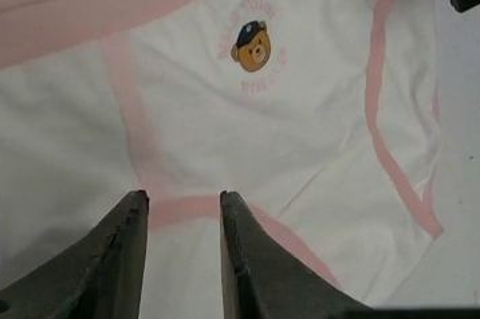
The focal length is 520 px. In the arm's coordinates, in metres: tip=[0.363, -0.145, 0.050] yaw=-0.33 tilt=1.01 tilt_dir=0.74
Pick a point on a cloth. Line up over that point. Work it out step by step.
Cloth: pixel (219, 109)
Going straight down, the gripper lands at: (110, 179)
Gap right in the picture ≈ 0.048 m
Gap up in the picture ≈ 0.025 m
Picture right, in the arm's axes = (cos(yaw), sin(yaw)) = (cos(-0.33), sin(-0.33)) = (0.946, -0.324)
Picture up, in the arm's axes = (-sin(yaw), cos(yaw)) = (0.324, 0.946)
Move = gap right * picture right + gap up * picture up = 0.048 * (0.946, -0.324) + 0.025 * (0.324, 0.946) = (0.054, 0.008) m
Goal = tip + move = (0.363, -0.145) + (0.054, 0.008) = (0.417, -0.137) m
Distance to move = sqrt(0.054^2 + 0.008^2) = 0.055 m
Lined up before moving (within 0.02 m)? 0.055 >= 0.02, so no
